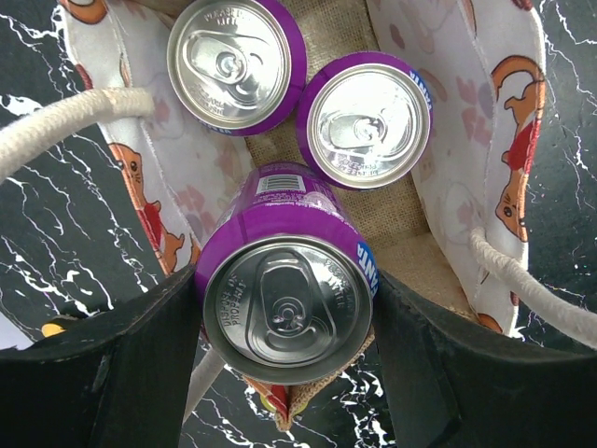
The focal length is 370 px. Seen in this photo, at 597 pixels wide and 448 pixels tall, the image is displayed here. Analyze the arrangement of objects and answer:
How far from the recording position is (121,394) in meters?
0.07

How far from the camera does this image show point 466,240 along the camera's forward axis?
0.579ft

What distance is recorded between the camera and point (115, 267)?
0.33m

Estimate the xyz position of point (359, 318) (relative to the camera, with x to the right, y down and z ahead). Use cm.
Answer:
(2.2, 3.1, 12.1)

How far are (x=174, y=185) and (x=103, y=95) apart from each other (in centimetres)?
5.0

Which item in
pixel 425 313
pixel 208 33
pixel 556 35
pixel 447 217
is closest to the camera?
pixel 425 313

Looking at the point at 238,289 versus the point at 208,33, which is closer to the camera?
the point at 238,289

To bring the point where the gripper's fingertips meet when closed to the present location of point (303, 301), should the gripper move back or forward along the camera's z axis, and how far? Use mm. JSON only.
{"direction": "back", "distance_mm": 33}

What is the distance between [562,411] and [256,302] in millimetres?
86

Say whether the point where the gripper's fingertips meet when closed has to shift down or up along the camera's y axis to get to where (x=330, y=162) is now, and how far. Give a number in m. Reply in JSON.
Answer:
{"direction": "up", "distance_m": 0.048}

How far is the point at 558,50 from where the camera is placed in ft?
0.80

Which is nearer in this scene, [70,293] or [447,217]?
[447,217]

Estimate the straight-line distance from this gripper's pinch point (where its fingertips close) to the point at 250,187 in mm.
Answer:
42

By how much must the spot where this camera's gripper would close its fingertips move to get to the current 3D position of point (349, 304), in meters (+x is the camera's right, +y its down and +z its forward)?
(0.021, 0.007, -0.030)

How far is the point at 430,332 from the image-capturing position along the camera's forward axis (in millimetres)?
82

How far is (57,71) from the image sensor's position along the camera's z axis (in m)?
0.27

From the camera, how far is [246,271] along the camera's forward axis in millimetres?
116

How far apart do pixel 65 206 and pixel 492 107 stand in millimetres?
325

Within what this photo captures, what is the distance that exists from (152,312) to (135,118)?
0.255ft

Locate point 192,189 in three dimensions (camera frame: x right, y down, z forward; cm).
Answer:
(-4.7, -1.7, 17.4)

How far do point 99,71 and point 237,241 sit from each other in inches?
3.13

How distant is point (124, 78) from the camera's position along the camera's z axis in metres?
0.14

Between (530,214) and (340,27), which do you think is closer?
(340,27)

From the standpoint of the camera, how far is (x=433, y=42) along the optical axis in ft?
0.55

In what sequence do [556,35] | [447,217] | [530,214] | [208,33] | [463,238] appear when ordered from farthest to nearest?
[530,214] → [556,35] → [447,217] → [463,238] → [208,33]

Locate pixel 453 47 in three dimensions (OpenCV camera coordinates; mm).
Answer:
(68, -75, 153)

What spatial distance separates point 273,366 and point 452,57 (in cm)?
14.7
